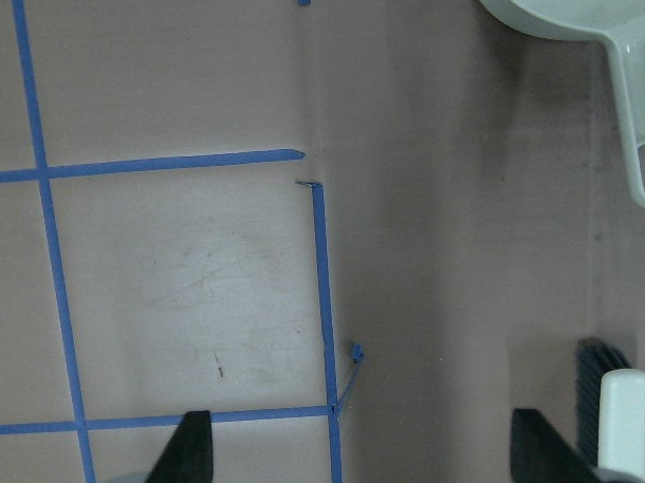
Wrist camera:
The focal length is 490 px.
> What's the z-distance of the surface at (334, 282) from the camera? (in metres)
0.44 metres.
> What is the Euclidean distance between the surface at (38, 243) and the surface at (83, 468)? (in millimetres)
222 millimetres.
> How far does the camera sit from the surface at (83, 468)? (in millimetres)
476 millimetres.
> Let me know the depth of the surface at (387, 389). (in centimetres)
46 centimetres.
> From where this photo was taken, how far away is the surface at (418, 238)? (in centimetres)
44 centimetres.
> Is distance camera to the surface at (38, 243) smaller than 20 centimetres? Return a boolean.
False
